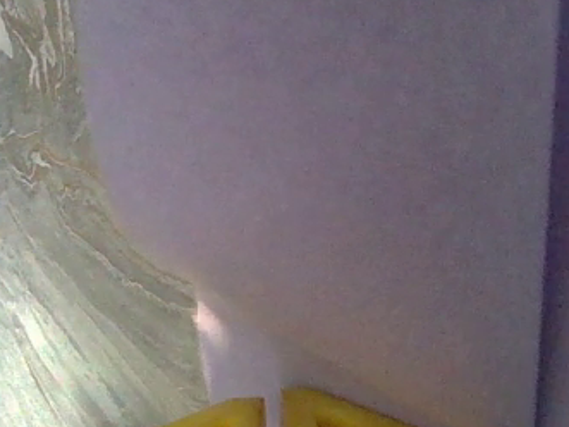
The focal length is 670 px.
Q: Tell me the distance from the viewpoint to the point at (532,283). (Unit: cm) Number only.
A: 6.5
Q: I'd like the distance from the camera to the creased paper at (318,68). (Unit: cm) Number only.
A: 7.9
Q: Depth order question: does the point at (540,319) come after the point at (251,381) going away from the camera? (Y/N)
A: N
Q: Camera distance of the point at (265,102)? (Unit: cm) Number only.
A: 8.9
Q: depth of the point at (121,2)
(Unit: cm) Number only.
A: 11.3
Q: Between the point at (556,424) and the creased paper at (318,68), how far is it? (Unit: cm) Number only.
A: 4.6
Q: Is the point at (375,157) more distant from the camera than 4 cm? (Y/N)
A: Y
